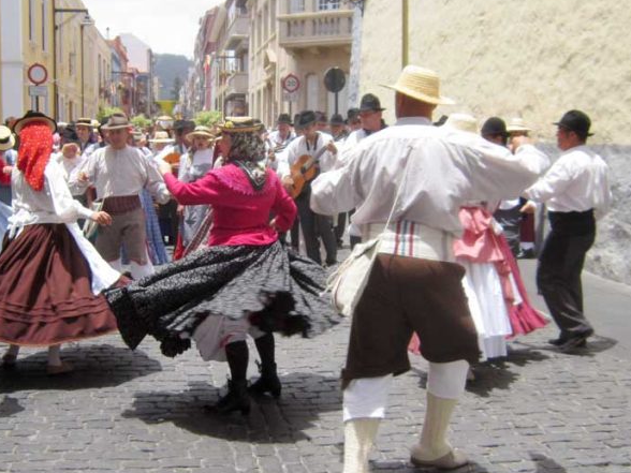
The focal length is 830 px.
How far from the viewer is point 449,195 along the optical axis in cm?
362

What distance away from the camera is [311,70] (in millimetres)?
29603

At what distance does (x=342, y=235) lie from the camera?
12177mm

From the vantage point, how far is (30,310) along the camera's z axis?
16.8 feet

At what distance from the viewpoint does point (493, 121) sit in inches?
265

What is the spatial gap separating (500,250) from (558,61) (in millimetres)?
5465

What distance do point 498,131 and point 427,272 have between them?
3351 mm

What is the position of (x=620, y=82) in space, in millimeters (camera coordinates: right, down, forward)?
(3248, -1653, 8928)

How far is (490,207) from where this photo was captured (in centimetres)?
560

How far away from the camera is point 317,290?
4752 millimetres

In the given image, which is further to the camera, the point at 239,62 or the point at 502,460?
the point at 239,62

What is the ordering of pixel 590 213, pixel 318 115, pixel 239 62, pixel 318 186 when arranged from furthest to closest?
pixel 239 62, pixel 318 115, pixel 590 213, pixel 318 186

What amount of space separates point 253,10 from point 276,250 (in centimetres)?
3726

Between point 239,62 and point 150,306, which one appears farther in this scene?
point 239,62

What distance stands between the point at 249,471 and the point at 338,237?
309 inches

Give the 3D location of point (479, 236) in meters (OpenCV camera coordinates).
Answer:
(1.03, 0.00, 5.32)

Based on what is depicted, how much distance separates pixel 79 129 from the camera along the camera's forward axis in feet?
42.7

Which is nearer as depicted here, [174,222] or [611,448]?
[611,448]

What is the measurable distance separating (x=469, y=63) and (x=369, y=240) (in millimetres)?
9501

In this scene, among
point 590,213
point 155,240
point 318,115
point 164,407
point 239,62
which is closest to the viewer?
point 164,407

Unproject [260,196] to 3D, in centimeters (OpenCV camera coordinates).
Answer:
(-32, -23, 470)

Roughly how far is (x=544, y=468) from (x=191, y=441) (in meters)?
1.78

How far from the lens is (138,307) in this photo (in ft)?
15.1
